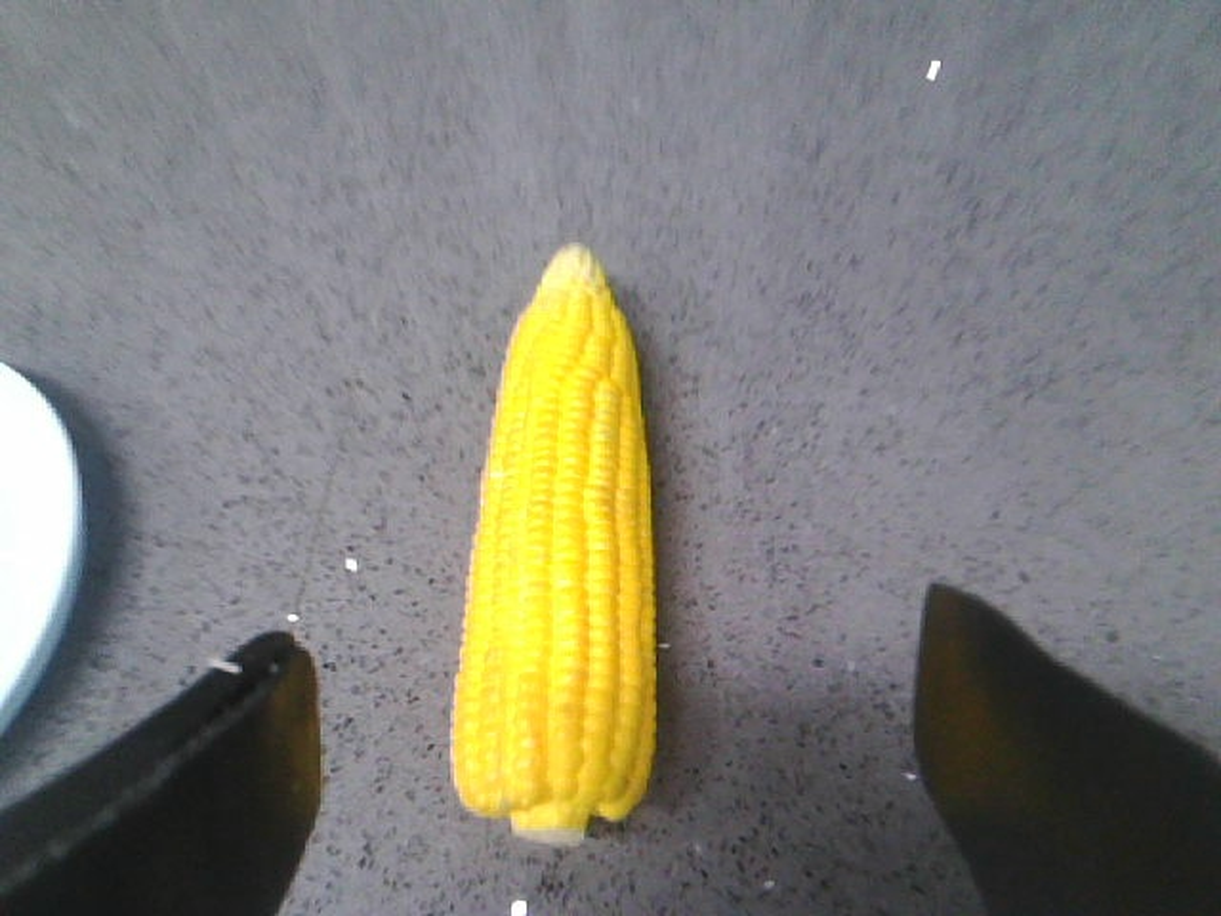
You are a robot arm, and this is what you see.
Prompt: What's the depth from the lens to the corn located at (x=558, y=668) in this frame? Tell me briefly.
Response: Roughly 22.6 cm.

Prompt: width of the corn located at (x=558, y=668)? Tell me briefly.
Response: 4.8 cm, roughly.

